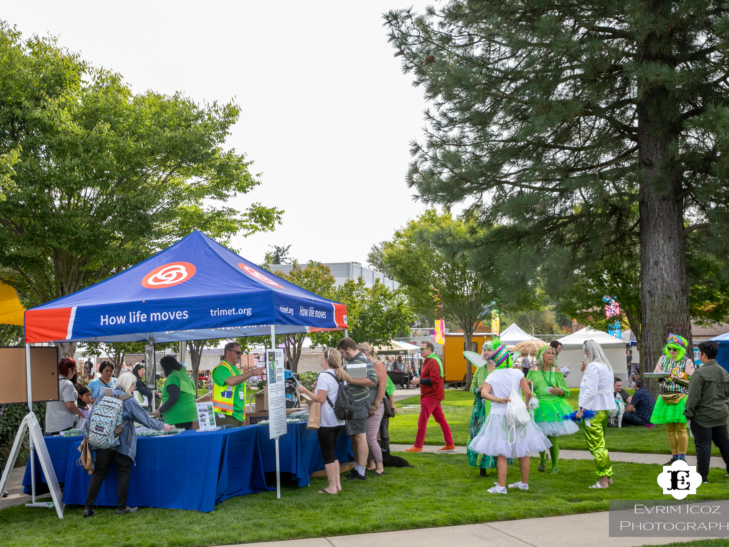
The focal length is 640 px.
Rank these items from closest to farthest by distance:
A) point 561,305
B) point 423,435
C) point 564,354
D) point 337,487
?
point 337,487, point 423,435, point 561,305, point 564,354

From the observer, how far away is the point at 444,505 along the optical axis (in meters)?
6.76

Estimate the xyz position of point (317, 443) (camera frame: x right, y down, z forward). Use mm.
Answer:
(-624, 2246, 8483)

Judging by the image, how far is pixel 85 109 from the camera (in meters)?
15.4

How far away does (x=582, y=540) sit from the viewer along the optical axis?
545 centimetres

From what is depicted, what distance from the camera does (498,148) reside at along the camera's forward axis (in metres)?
14.2

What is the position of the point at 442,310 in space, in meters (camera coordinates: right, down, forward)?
(3.74, 1.76, 30.66)

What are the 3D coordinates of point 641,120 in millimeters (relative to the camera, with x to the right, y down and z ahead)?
(5886, -3248, 13735)

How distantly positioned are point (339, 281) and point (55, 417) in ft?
152

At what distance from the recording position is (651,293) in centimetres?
1331

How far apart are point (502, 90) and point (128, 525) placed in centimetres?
1101

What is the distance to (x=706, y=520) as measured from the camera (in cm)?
599

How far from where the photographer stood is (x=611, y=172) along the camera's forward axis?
13332 mm

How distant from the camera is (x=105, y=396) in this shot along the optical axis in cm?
664

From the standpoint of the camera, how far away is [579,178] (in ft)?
41.6

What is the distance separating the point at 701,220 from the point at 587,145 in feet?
10.0

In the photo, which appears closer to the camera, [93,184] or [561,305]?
[93,184]

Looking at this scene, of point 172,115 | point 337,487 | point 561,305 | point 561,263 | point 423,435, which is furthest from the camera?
point 561,305

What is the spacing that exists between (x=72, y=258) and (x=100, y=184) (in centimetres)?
287

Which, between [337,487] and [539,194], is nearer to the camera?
[337,487]

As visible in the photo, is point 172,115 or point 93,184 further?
point 172,115

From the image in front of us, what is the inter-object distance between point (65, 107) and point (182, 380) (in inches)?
385

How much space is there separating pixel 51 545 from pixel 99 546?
1.42 ft
